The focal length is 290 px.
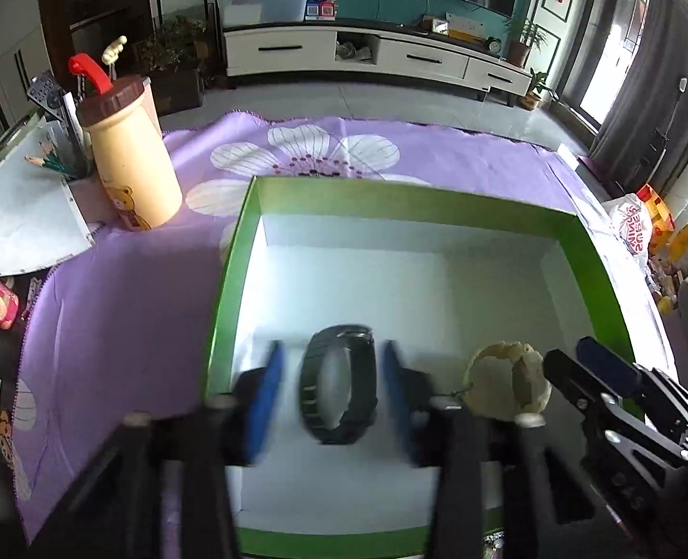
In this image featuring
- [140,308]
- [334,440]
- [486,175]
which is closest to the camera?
[334,440]

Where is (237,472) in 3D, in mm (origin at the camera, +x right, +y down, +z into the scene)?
(-62, 117, 140)

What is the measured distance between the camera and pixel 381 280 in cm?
22.6

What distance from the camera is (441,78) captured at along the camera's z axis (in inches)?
56.96

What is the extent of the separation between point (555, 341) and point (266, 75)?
1.775 meters

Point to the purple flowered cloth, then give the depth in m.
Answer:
(118, 314), 0.184 m

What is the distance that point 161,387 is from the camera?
163 millimetres

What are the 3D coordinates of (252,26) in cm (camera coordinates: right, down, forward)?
(-45.4, -130.4, 102.8)

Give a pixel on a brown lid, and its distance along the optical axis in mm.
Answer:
[112,102], 130 mm

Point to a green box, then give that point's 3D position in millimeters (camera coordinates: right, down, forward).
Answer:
(408, 200), at (45, -55, 194)

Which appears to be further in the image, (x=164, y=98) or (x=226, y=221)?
(x=164, y=98)

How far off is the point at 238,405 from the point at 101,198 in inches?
10.26

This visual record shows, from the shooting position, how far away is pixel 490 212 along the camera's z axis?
0.663ft

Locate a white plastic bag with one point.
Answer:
(631,228)

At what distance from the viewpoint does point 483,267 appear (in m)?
0.242

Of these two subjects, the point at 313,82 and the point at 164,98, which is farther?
the point at 313,82

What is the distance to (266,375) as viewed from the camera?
0.316 ft

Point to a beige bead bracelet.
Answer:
(508, 383)

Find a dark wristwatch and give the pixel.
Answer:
[363,376]

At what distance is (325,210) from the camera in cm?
20.1

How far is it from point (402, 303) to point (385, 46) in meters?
1.682

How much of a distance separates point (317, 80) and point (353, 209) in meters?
1.683

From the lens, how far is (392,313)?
0.212 m
